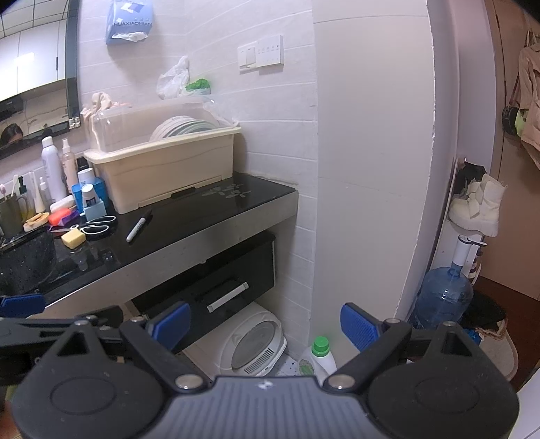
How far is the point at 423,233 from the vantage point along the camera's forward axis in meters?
0.562

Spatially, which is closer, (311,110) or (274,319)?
(311,110)

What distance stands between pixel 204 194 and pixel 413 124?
523 millimetres

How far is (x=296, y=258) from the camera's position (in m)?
0.795

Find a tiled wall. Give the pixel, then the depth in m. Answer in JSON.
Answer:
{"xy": [355, 166], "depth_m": 0.560}

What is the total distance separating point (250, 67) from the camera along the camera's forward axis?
25.70 inches

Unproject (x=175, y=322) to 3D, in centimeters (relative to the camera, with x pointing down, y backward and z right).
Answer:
(4.8, -11.0, -4.5)

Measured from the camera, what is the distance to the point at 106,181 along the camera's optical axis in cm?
55.7

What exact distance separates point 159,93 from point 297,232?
699 millimetres

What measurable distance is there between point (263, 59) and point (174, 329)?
697 mm

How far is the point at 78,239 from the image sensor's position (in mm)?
434

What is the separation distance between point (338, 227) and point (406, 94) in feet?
1.201

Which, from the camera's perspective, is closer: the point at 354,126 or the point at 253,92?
the point at 354,126

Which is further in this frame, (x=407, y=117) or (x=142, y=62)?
(x=142, y=62)

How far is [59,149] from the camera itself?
58.4 centimetres

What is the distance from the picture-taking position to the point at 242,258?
0.723 metres

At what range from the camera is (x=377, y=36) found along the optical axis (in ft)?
1.312

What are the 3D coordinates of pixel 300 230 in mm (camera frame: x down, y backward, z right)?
(32, -746, 89)

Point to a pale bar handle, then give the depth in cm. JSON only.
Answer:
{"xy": [227, 297], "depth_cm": 66.5}
